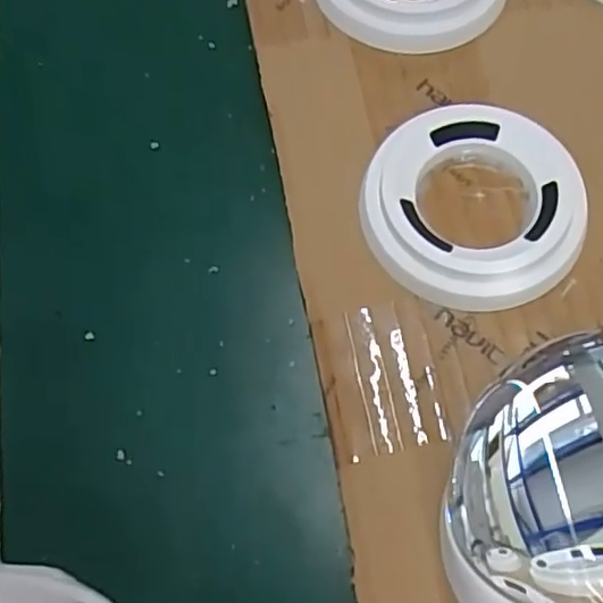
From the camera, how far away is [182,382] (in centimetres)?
22.4

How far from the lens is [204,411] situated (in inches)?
8.68

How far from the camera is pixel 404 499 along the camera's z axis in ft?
0.64

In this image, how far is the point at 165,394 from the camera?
0.22 meters

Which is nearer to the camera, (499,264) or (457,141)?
(499,264)

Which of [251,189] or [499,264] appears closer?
[499,264]

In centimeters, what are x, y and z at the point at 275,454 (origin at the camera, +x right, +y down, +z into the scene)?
(-0.6, 4.6, 21.3)

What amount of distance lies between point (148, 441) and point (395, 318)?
8.2 cm

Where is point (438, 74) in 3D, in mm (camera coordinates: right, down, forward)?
(51, -82, 254)

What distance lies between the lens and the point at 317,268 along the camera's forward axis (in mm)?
229

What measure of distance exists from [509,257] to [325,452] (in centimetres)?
8.1

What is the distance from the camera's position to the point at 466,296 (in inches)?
8.30

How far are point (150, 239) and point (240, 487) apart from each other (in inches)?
3.51

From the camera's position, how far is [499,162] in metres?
0.23

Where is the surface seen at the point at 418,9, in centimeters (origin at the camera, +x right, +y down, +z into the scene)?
(4.2, -10.2, 24.8)

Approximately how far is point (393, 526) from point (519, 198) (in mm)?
115

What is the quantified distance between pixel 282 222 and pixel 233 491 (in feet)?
0.29

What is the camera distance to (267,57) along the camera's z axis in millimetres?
261

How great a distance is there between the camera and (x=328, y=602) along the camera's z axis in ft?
0.64
